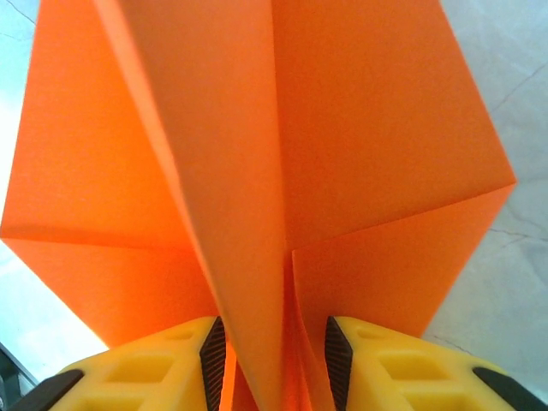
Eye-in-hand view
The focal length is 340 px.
1. Give me the depth of the point at [402, 272]. Give it in centimeters. Round it.
8
2. which one closer to camera, the point at [530, 202] or the point at [58, 245]?
point at [530, 202]
3. Could you check if the point at [545, 251] is closer to the camera than 4 centimeters? Answer yes or no.
No.
4. The point at [342, 197] and the point at [402, 272]: distance? Give it in centimeters. Round it.
2
5. how far away is the point at [530, 202] from the point at [545, 251]
Give it in centimeters. Round it.
1
6. What's the range from the camera to the point at [194, 379]? Give it in centimeters. Round it.
6
7. The point at [342, 197] is how far from the camera? Give it in centimeters. Round it.
8
